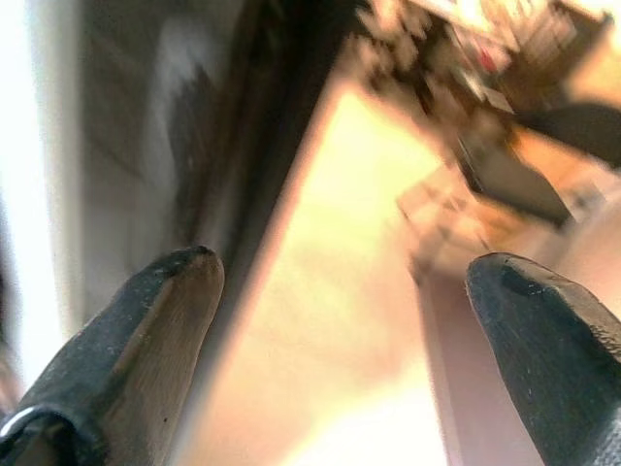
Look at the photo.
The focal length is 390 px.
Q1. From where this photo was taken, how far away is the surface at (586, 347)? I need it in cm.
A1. 6cm

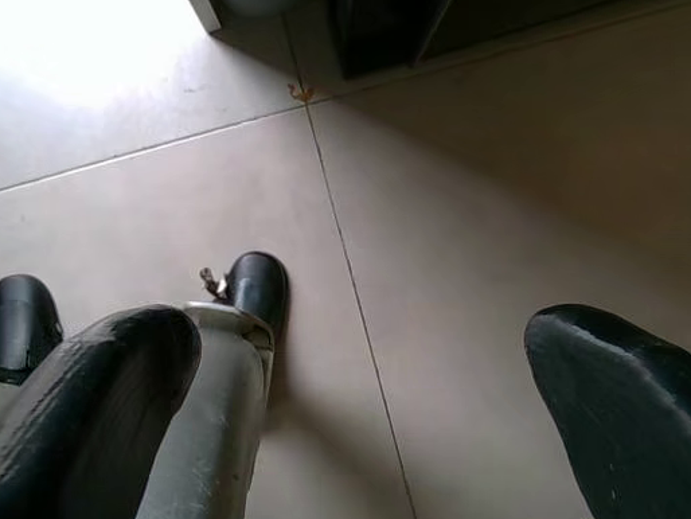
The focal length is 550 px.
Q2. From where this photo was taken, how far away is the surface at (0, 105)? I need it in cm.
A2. 62cm

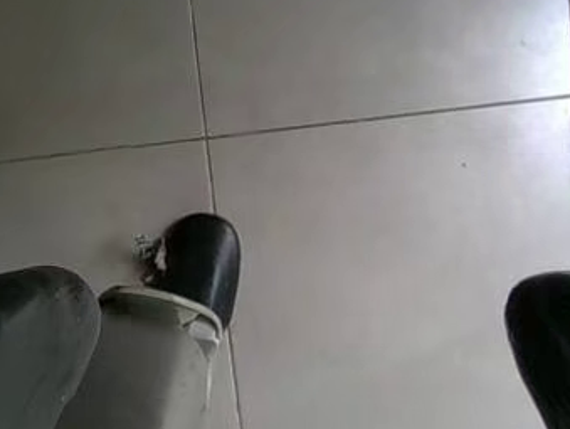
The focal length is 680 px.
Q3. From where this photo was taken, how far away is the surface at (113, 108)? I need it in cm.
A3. 63cm

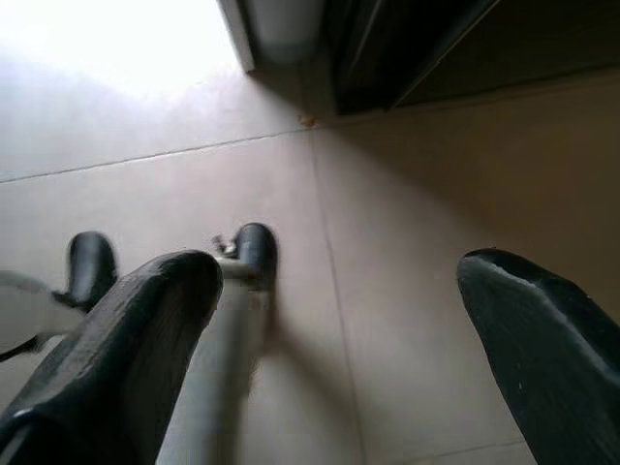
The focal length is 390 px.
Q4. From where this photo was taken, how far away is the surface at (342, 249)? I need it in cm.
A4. 66cm

